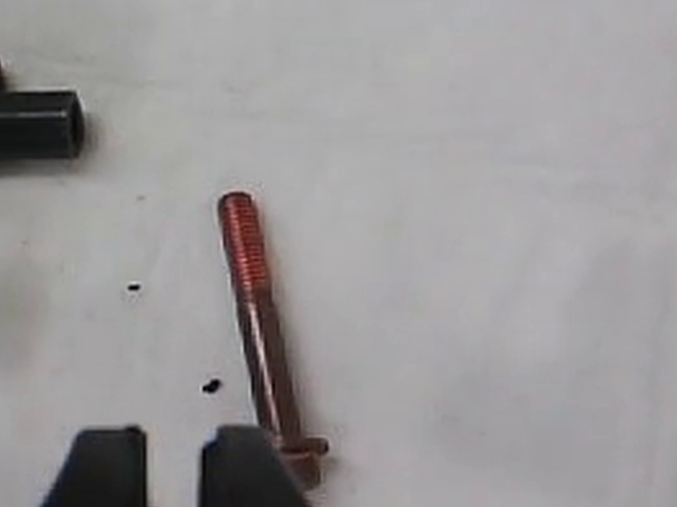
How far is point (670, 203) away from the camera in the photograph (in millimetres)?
323

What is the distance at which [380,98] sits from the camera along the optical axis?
331mm

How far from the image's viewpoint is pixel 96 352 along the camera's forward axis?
0.315 meters

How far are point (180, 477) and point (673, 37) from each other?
0.549 feet

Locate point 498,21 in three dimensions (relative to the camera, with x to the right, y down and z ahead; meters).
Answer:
(0.042, -0.061, 0.336)

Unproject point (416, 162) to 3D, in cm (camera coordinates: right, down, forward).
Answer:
(2.0, -2.3, 32.7)

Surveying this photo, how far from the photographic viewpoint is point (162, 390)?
31.2 centimetres

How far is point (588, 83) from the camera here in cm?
33.2

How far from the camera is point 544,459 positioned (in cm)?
30.8

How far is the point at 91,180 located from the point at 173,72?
1.46 inches

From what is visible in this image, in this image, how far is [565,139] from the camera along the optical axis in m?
0.328

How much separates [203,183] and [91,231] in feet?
0.106

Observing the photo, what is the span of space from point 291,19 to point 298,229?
0.059 meters

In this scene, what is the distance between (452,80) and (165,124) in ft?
0.249

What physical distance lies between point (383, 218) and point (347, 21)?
0.056 m

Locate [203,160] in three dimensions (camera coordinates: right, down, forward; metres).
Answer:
(-0.035, -0.025, 0.327)

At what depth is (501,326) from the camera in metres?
0.316

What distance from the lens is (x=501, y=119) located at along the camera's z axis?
329mm
